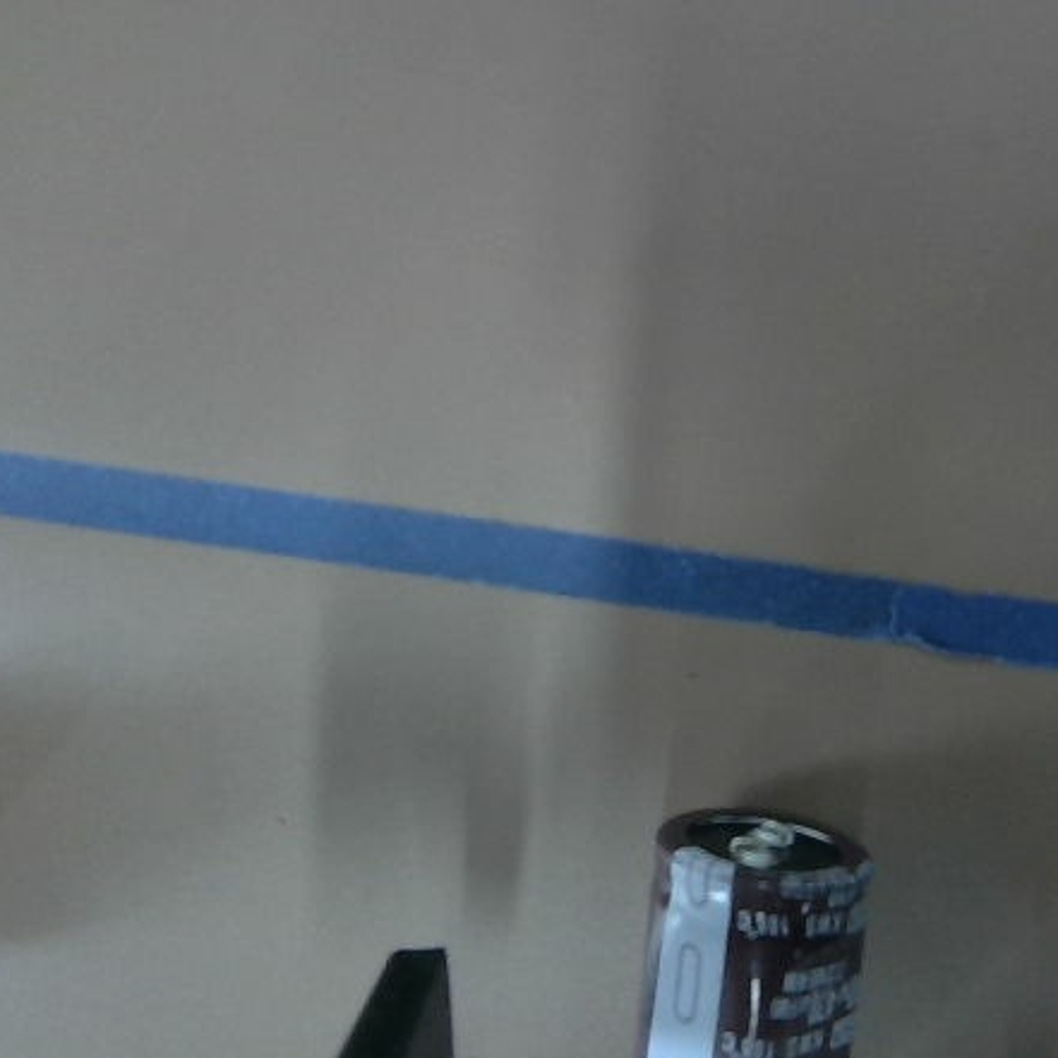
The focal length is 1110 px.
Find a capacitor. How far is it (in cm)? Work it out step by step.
Position in the image: (759, 999)
Opposite edges: (646, 975), (856, 996)
Apparent size = sqrt((856 - 646)^2 + (996 - 975)^2) = 211 px
Physical size ≈ 2.8 cm
Depth = focal length * physical size / apparent size = 1110 * 2.8 / 211 = 14.7 cm
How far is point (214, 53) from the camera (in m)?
0.164
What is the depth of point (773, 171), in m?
0.161
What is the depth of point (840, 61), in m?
0.159
